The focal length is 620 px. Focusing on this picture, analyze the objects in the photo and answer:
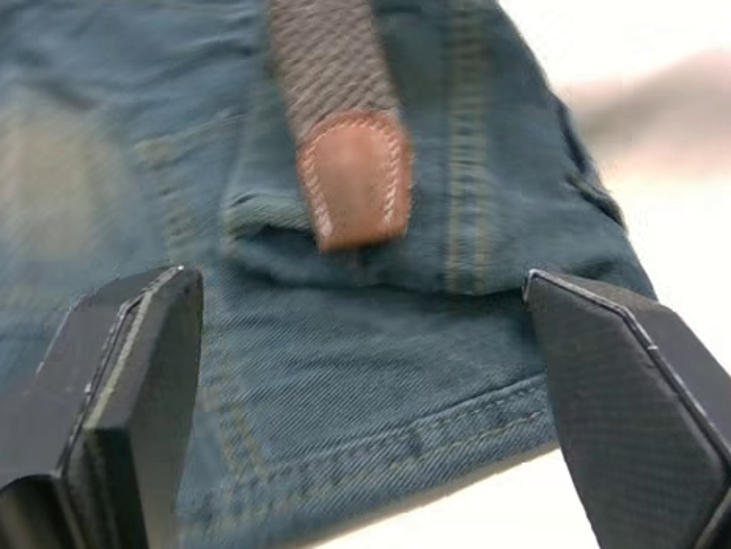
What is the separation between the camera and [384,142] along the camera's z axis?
0.614 feet

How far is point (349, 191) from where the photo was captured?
0.180 meters

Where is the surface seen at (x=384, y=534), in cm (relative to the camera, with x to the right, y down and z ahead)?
(0.4, 6.3, 15.1)

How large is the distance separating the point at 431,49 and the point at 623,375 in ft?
0.680

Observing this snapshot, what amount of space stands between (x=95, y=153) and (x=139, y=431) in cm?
19.7

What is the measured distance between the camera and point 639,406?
69mm

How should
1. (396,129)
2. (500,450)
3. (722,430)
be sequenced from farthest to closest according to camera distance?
(396,129), (500,450), (722,430)

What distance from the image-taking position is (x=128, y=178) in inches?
8.65

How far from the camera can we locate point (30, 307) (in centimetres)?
18.1

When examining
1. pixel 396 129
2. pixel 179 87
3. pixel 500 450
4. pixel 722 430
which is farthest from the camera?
pixel 179 87

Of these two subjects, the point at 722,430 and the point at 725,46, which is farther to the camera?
the point at 725,46

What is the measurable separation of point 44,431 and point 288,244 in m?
0.136

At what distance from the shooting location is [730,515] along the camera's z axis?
0.057 meters

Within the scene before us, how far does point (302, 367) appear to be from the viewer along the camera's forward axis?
6.73 inches

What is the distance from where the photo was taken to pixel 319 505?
152mm

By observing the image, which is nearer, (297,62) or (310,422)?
(310,422)

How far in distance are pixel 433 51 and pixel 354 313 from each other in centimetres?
12.7

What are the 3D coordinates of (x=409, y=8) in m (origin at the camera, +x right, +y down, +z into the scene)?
(0.018, -0.113, 0.266)

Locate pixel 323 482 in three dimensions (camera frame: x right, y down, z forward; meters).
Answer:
(-0.011, 0.052, 0.155)

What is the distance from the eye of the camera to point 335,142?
7.38 inches

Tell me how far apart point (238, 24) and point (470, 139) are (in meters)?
0.130

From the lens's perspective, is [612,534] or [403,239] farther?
[403,239]

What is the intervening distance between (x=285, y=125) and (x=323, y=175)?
0.040 meters
